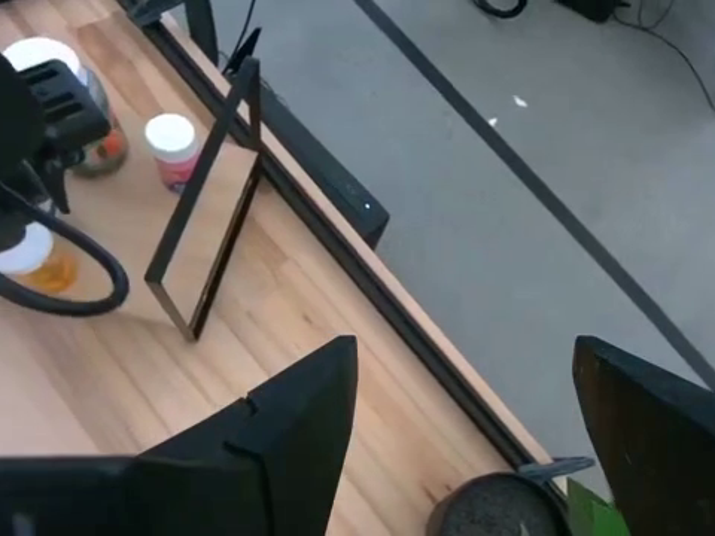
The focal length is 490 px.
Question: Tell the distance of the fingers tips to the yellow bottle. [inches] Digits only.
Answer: 15.4

